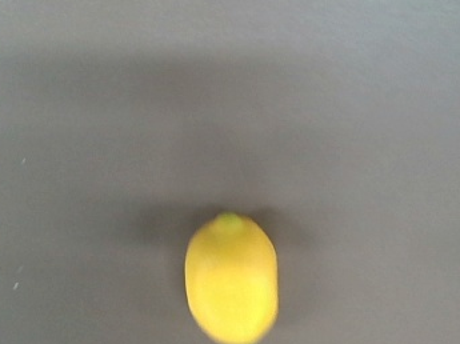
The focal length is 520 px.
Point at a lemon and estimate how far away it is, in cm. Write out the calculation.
Location: (232, 262)
Edge pixels: (186, 282), (276, 279)
Size in pixels = √((276 − 186)² + (282 − 279)²) = 90 px
Actual size ≈ 5.8 cm
Distance from the camera = focal length × actual size / size in pixels = 520 × 5.8 / 90 = 33.5 cm
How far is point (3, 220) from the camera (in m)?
0.372
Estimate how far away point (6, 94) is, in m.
0.344
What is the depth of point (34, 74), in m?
0.339
